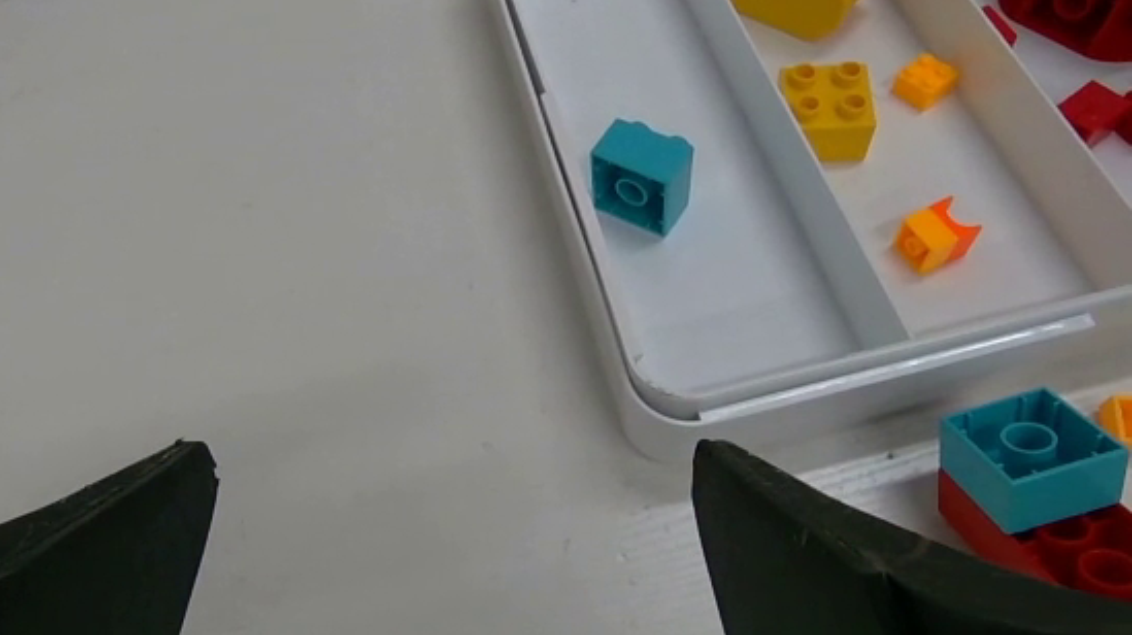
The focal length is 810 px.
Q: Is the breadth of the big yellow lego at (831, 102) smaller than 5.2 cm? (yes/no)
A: yes
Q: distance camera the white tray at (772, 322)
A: Its depth is about 28.0 cm.
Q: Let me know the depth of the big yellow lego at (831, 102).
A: Roughly 29.6 cm.
